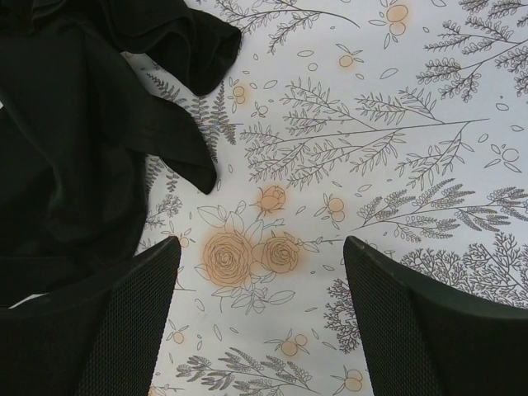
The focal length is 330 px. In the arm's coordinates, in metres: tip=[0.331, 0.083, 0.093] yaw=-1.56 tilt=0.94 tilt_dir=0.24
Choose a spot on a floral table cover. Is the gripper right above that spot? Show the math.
Floral table cover: pixel (367, 120)
Where the gripper would land: (297, 232)
Error right in the image ≈ 0.047 m
Error up in the image ≈ 0.074 m
Image right, in the arm's axes = (cos(yaw), sin(yaw)) = (cos(-1.56), sin(-1.56)) = (0.011, -1.000)
Image up, in the arm's axes = (-sin(yaw), cos(yaw)) = (1.000, 0.011)
Move = error right · image right + error up · image up = 0.047 · (0.011, -1.000) + 0.074 · (1.000, 0.011) = (0.075, -0.046) m
New position = tip + move = (0.331, 0.083) + (0.075, -0.046) = (0.406, 0.037) m
Length of the move = √(0.075² + (-0.046)²) = 0.088 m
Lined up (within 0.02 m)? 0.088 ≥ 0.02, so no
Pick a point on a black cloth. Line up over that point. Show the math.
Black cloth: pixel (81, 123)
Where the gripper would land: (297, 232)
Error right in the image ≈ -0.149 m
Error up in the image ≈ 0.078 m
Image right, in the arm's axes = (cos(yaw), sin(yaw)) = (cos(-1.56), sin(-1.56)) = (0.011, -1.000)
Image up, in the arm's axes = (-sin(yaw), cos(yaw)) = (1.000, 0.011)
Move = error right · image right + error up · image up = -0.149 · (0.011, -1.000) + 0.078 · (1.000, 0.011) = (0.076, 0.150) m
New position = tip + move = (0.331, 0.083) + (0.076, 0.150) = (0.407, 0.233) m
Length of the move = √(0.076² + 0.150²) = 0.168 m
Lined up to begin with (within 0.02 m)? 0.168 ≥ 0.02, so no
